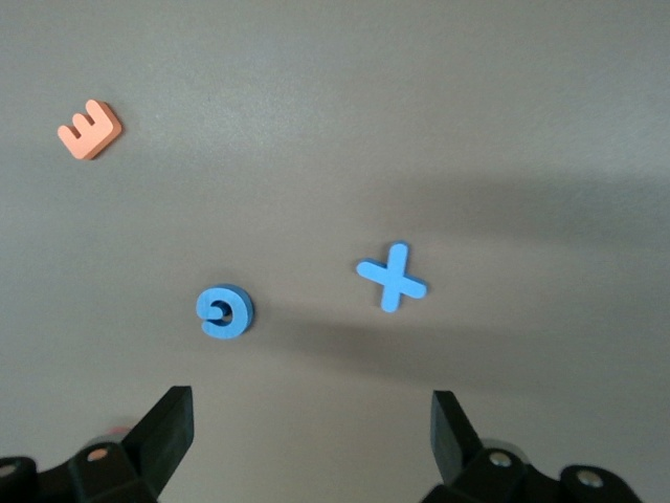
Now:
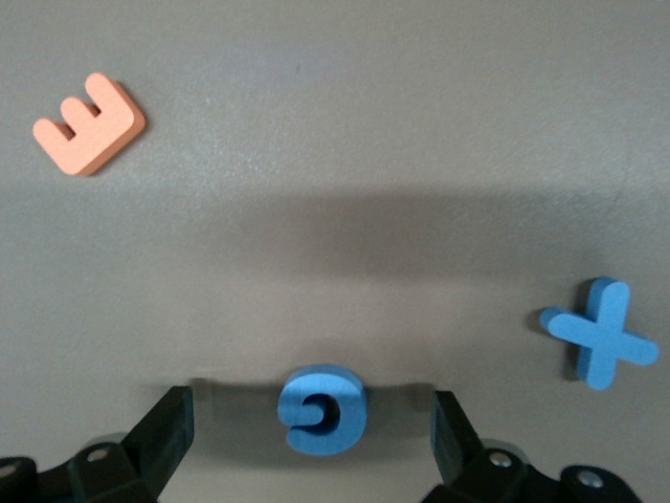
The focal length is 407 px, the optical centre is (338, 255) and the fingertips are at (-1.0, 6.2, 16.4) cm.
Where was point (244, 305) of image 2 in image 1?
[180, 243]
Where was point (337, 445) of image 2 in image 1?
[231, 333]
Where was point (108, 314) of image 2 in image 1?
[102, 244]
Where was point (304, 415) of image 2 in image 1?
[211, 313]
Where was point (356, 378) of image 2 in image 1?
[245, 294]
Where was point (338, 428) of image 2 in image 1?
[231, 322]
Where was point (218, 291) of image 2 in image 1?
[165, 234]
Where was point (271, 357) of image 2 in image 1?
[196, 278]
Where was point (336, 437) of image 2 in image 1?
[230, 328]
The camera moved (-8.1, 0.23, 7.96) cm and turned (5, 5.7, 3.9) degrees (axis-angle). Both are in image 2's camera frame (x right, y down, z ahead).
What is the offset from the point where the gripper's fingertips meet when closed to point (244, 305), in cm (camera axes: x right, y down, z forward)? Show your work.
Match in image 1: (180, 243)
Lens distortion: small
Without the rotation = (180, 243) rotated by (-5, -5.7, -3.9) degrees = (132, 292)
Parallax in x = 132 - 244 = -112 px
Pixels from centre = 132 - 338 = -206 px
Depth = (focal length * move right - pixels from centre * move ahead) / parallax = (407 * (-8.1) - (-206) * 7.96) / (-112) = (-3296.7 - (-1639.76)) / (-112) = -1656.94 / (-112) = 14.8 cm
Right of the camera = (x - centre x) * depth / focal length = (244 - 338) * 14.8 / 407 = -3.4 cm
Down from the camera = (y - centre y) * depth / focal length = (305 - 255) * 14.8 / 407 = 1.8 cm
Offset = (right, down, depth) - fingertips = (-3.4, 1.8, 14.8) - (-1.0, 6.2, 16.4) = (-2.4, -4.4, -1.6) cm
Is that point where the fingertips would close? no
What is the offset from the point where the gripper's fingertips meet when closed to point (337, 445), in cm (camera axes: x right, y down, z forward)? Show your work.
Match in image 1: (231, 333)
Lens distortion: small
Without the rotation = (231, 333) rotated by (-5, -5.7, -3.9) degrees = (191, 383)
Parallax in x = 191 - 337 = -146 px
Pixels from centre = 191 - 338 = -147 px
Depth = (focal length * move right - pixels from centre * move ahead) / parallax = (407 * (-8.1) - (-147) * 7.96) / (-146) = (-3296.7 - (-1170.12)) / (-146) = -2126.58 / (-146) = 14.6 cm
Right of the camera = (x - centre x) * depth / focal length = (337 - 338) * 14.6 / 407 = 0.0 cm
Down from the camera = (y - centre y) * depth / focal length = (445 - 255) * 14.6 / 407 = 6.8 cm
Offset = (right, down, depth) - fingertips = (0.0, 6.8, 14.6) - (-1.0, 6.2, 16.4) = (1.0, 0.6, -1.8) cm
Is that point where the fingertips would close? yes
